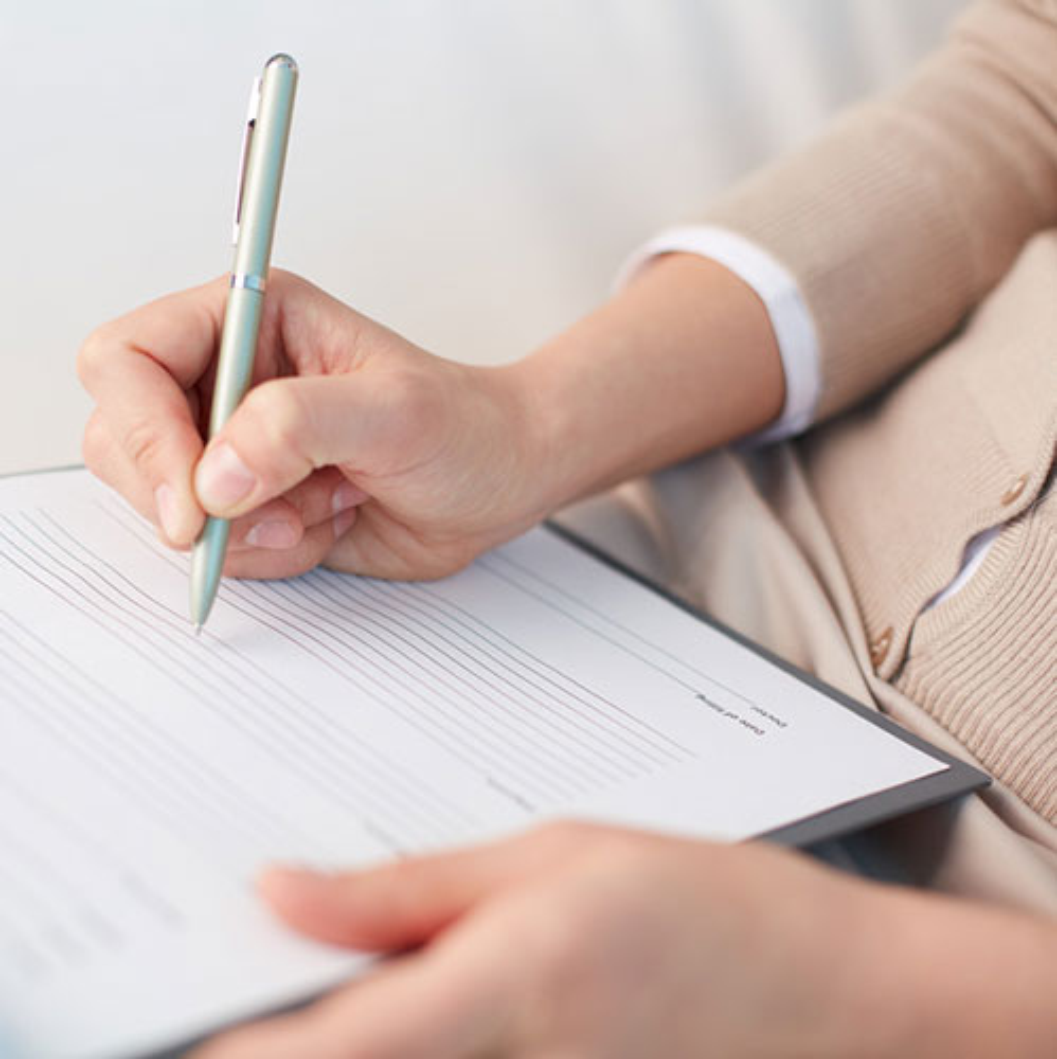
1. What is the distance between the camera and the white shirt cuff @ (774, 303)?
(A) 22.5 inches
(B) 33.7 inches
(A)
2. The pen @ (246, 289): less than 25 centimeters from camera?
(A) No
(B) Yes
(A)
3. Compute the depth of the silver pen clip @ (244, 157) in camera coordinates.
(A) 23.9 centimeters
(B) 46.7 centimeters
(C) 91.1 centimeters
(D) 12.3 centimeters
(B)
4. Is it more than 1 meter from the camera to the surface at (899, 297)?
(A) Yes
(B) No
(B)
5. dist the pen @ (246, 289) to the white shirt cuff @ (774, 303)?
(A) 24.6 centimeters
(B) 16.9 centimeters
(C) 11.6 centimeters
(B)
